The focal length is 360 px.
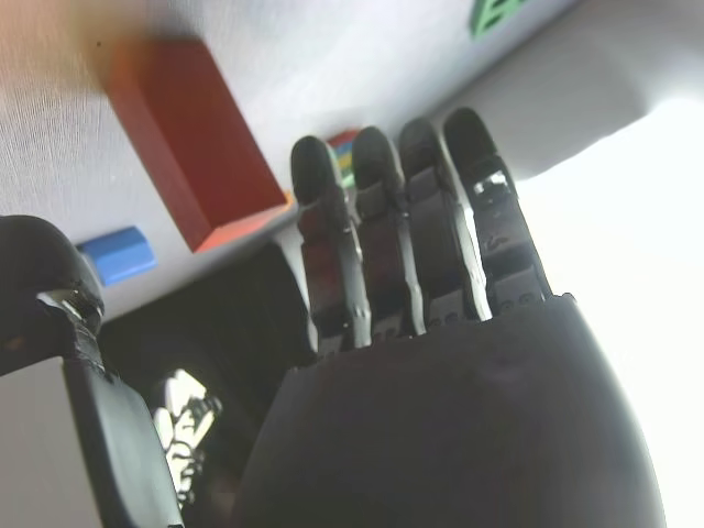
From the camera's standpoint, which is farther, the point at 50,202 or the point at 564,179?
the point at 564,179

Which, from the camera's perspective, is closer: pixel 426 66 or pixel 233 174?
pixel 233 174

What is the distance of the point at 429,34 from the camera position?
0.198m

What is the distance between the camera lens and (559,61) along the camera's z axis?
0.296m

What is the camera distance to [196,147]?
4.26 inches

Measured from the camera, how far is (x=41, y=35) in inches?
3.33

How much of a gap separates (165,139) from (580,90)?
1.044 feet

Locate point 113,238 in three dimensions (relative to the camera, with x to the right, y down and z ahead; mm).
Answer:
(-176, -29, 242)

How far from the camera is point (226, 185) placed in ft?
0.366

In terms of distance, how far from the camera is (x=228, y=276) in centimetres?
72.6

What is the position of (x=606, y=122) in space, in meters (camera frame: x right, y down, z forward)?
(0.187, -0.129, 0.292)

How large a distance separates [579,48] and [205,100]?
0.304 meters

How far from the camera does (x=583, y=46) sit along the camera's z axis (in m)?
0.283

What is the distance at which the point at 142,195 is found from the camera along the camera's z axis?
0.209m

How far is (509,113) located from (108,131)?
31.6 centimetres

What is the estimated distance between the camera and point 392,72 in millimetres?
221

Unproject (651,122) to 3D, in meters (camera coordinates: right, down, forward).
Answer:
(0.212, -0.122, 0.275)

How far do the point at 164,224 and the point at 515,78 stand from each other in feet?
1.058

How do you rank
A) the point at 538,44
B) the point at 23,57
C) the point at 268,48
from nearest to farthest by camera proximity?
the point at 23,57
the point at 268,48
the point at 538,44

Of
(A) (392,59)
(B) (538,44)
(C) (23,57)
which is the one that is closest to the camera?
(C) (23,57)

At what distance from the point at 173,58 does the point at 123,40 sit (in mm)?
13

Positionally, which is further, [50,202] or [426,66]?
[426,66]

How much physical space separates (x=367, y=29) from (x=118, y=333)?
0.661m
